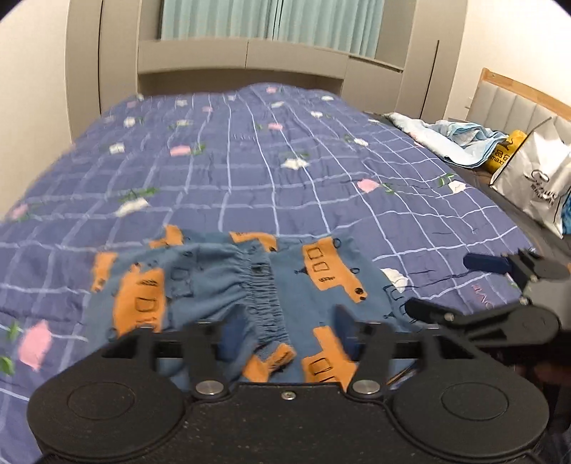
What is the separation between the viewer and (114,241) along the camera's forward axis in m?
0.27

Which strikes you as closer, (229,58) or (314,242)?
(314,242)

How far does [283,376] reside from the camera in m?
0.18

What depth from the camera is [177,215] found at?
0.32 metres

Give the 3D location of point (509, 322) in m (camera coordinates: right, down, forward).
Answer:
(0.146, 0.050, 0.126)

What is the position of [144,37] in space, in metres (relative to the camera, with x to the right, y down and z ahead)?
(-0.968, -1.406, 1.184)

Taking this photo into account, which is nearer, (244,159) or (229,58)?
(244,159)

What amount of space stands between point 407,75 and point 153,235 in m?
2.17

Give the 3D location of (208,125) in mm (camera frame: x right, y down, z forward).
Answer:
(-214, -322, 643)

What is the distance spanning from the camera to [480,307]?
24.7cm

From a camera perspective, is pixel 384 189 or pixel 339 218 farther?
pixel 384 189

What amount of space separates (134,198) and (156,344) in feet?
1.10

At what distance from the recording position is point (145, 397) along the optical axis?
1.98 inches

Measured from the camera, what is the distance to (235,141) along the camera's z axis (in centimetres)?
56.1

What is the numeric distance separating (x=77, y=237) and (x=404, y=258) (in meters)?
0.41

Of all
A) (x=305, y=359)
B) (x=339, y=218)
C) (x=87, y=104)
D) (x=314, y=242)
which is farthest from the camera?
(x=87, y=104)

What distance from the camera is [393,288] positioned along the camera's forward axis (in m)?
0.25

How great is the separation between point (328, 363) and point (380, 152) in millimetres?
546

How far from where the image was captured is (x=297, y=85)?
5.405 feet

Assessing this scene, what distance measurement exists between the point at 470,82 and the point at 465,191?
1997 mm

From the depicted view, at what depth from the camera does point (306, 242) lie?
288 mm

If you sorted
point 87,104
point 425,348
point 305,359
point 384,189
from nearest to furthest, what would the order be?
1. point 425,348
2. point 305,359
3. point 384,189
4. point 87,104

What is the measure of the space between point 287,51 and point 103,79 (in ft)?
4.06
